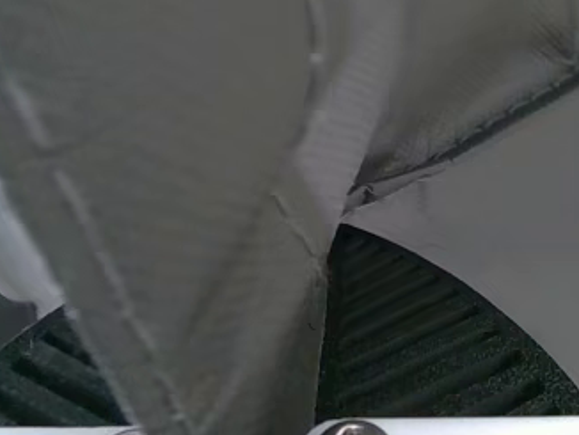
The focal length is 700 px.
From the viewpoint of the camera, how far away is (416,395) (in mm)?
81

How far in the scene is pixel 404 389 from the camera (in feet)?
0.27

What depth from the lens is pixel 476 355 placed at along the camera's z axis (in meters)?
0.09

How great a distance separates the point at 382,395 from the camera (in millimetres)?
81
